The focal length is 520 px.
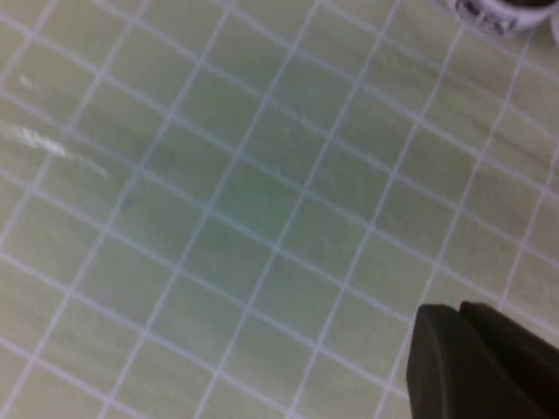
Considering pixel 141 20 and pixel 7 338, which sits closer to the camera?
pixel 7 338

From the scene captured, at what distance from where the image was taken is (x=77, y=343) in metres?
0.292

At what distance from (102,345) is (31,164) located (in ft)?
0.374

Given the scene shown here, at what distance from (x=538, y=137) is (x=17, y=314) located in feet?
1.149

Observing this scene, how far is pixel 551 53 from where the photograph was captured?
38.5 centimetres

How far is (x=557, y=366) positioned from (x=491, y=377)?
0.016 m

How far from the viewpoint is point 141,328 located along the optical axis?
0.300 meters

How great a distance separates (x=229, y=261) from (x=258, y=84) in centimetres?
11.7

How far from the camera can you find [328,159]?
1.115ft

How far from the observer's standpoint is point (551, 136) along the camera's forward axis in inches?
14.64

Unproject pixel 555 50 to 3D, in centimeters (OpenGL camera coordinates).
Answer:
(19.5, 11.2, -38.7)

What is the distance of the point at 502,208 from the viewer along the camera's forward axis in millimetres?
355

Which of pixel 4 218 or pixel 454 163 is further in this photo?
pixel 454 163

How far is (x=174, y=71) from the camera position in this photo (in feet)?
1.088

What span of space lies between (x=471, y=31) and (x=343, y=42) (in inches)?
3.70

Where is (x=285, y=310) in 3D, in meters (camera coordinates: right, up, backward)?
(0.003, -0.061, -0.317)

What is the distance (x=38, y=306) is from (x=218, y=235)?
110mm

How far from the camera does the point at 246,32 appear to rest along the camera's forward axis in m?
0.346

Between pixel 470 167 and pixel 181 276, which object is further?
pixel 470 167

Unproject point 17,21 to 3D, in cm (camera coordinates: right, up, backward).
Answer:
(-16.1, 11.6, -31.8)

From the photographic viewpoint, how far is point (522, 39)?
15.09 inches
